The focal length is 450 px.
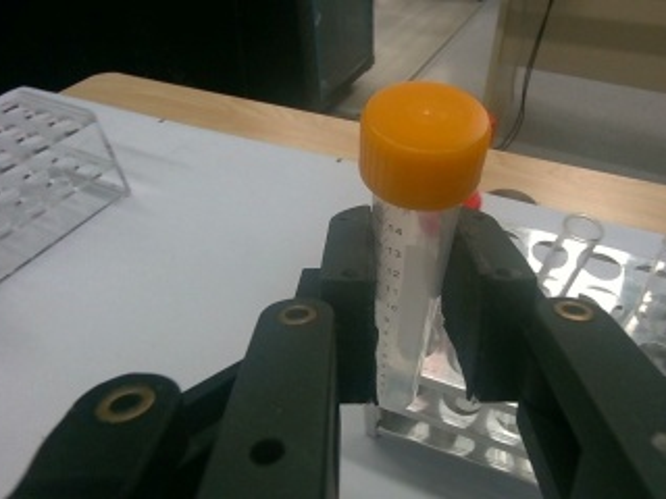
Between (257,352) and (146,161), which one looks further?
(146,161)

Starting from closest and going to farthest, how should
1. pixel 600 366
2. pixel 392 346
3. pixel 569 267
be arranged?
pixel 600 366 → pixel 392 346 → pixel 569 267

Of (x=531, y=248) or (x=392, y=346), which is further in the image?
(x=531, y=248)

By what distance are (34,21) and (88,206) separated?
113.5 centimetres

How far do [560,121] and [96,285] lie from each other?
1887mm

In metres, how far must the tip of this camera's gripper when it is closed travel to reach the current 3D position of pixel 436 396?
0.087

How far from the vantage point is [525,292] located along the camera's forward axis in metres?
0.074

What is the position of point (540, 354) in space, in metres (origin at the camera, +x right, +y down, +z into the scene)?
(0.033, 0.017, 0.069)

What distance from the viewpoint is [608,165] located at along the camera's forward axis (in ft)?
4.999

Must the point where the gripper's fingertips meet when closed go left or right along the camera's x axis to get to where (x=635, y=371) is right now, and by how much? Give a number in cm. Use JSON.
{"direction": "right", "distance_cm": 2.0}

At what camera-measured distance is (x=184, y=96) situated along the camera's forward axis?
559 millimetres

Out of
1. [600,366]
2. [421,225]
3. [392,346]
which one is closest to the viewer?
[600,366]

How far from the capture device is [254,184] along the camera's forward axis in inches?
15.29

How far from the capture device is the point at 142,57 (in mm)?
1550

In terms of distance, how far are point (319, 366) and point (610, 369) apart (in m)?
0.039

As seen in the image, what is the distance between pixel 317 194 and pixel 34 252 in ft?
0.675

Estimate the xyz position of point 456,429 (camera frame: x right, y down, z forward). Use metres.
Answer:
(0.051, 0.075, 0.183)

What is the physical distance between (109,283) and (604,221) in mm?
359

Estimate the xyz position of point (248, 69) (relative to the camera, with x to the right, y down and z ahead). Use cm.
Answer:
(-27.5, -59.6, 152.6)

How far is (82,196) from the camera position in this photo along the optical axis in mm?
382

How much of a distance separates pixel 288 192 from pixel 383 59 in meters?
2.116

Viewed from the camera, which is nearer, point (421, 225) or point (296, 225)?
point (421, 225)

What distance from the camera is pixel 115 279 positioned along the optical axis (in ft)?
1.046

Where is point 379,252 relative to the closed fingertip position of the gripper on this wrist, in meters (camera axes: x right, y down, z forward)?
(-0.011, -0.006, -0.024)

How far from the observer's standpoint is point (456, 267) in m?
0.088

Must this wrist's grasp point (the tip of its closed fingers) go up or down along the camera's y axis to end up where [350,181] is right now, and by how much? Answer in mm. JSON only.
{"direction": "up", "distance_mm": 63}

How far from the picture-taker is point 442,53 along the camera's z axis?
2.303m
